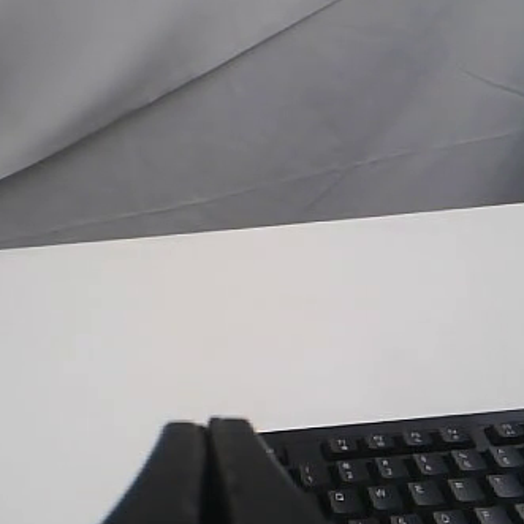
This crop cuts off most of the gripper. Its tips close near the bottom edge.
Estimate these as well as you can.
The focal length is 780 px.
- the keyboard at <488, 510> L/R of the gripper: right
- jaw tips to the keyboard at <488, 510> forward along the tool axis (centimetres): 18.8
